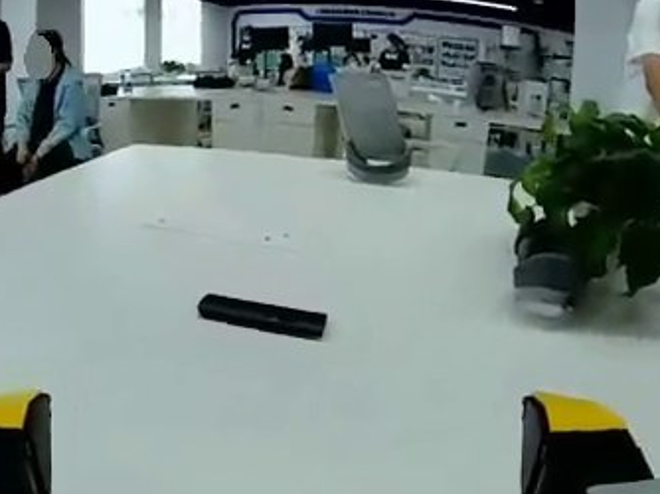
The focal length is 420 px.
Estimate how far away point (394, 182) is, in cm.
100.3
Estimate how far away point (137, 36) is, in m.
5.045
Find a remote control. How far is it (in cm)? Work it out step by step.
Pixel: (263, 315)
Edge pixels: (198, 305), (324, 328)
Size in the image = √((324 − 198)² + (328 − 305)²) = 128 px
Real size ≈ 15.1 cm
Depth = focal length × real size ÷ size in the image = 420 × 15.1 ÷ 128 = 49.5 cm
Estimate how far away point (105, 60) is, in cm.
468.6
